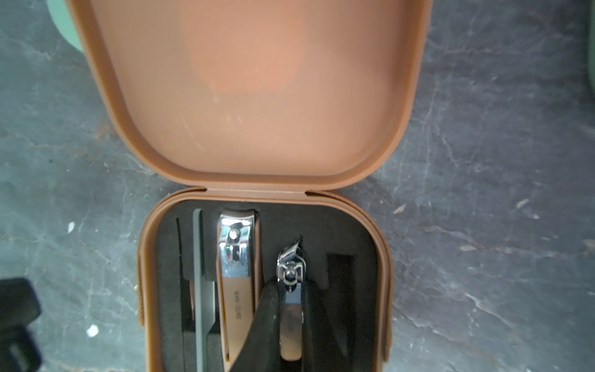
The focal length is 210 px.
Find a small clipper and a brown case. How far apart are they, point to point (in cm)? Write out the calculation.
Small clipper: pixel (236, 222), depth ≈ 9.0 cm
Brown case: pixel (259, 101), depth ≈ 7.5 cm
Gap across the image ≈ 4.5 cm
Depth gap = 9.0 − 7.5 = 1.5 cm
Total distance = √(gap across the image² + depth gap²) = √(4.5² + 1.5²) = 4.7 cm
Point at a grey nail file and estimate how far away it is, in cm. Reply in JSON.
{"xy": [203, 287], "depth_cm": 9.6}
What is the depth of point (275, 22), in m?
0.067
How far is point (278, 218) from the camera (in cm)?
9.0
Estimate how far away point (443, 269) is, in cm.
9.6
